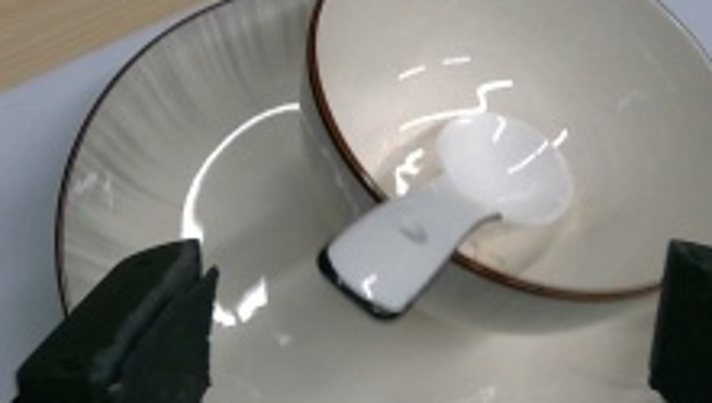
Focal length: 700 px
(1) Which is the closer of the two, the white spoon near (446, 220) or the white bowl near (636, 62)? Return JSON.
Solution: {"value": "white spoon"}
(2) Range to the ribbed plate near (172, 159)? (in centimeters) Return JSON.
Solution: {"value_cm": 20.7}
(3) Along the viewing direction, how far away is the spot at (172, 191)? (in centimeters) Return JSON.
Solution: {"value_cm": 20.5}
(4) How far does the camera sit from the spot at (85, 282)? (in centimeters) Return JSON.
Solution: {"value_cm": 17.1}
